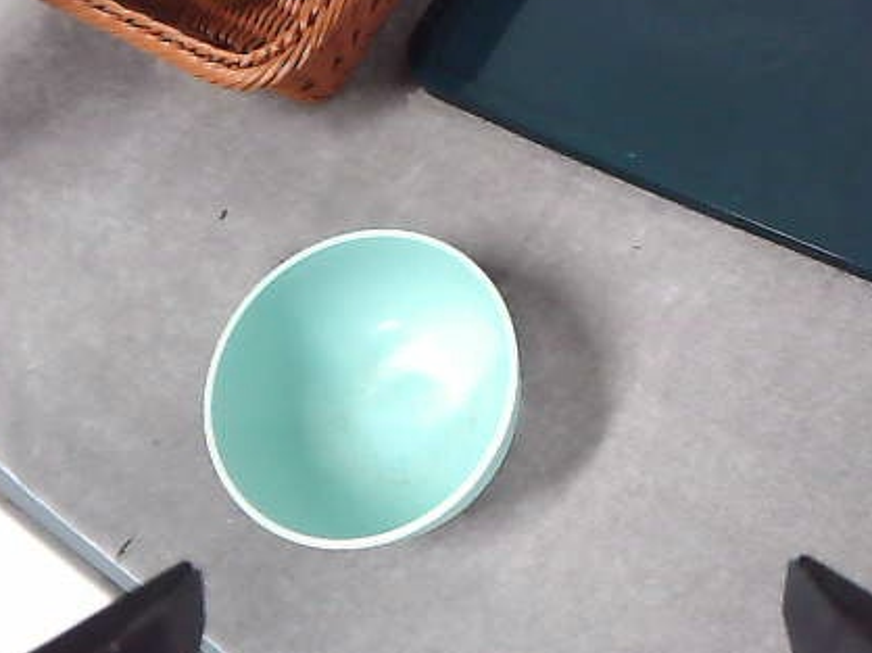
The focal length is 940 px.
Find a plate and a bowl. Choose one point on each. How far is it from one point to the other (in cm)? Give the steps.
Plate: at (781, 65), depth ≈ 39.4 cm
Bowl: at (364, 391), depth ≈ 39.6 cm
Gap across the image ≈ 22.2 cm
Depth gap = 39.6 - 39.4 = 0.2 cm
Straight-line distance = √(gap across the image² + depth gap²) = √(22.2² + 0.2²) = 22.2 cm
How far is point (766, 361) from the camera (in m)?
0.357
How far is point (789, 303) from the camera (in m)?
0.362
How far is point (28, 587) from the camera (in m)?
0.406
